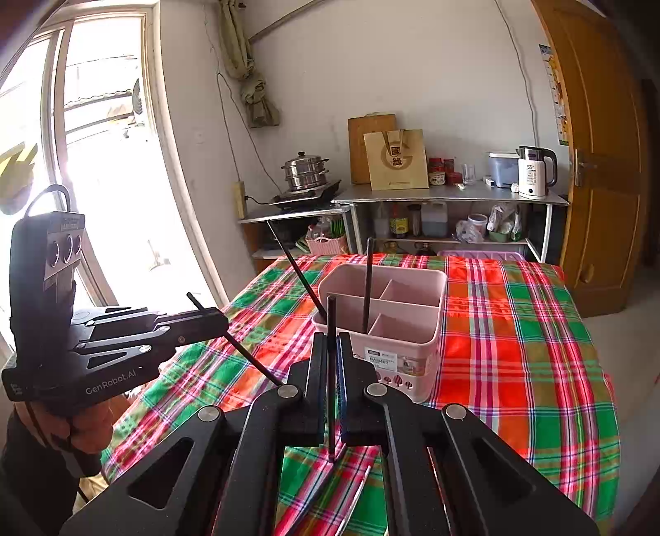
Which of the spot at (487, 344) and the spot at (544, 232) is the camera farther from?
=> the spot at (544, 232)
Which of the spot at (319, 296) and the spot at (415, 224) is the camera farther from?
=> the spot at (415, 224)
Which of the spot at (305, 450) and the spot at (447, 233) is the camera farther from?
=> the spot at (447, 233)
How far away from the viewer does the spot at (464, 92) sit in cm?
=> 102.3 cm
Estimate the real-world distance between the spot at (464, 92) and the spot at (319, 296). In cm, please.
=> 153.4 cm
